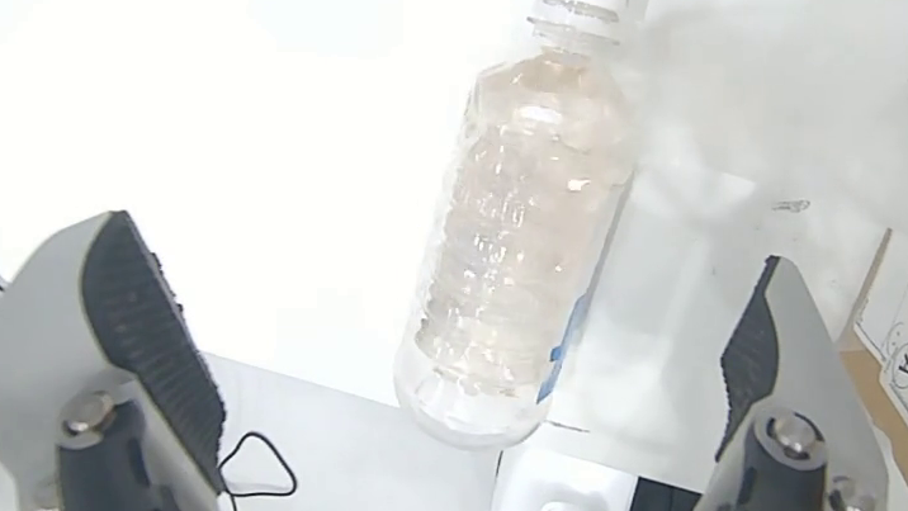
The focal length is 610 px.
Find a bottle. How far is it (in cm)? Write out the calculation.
Pixel: (538, 178)
Endpoints: (448, 184), (609, 228)
Size in the image = √((609 - 448)² + (228 - 184)²) = 167 px
Real size ≈ 5.8 cm
Distance from the camera = focal length · real size / size in the image = 610 · 5.8 / 167 = 21.2 cm
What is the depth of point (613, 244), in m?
0.257
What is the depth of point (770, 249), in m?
0.241
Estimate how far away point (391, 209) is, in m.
0.279
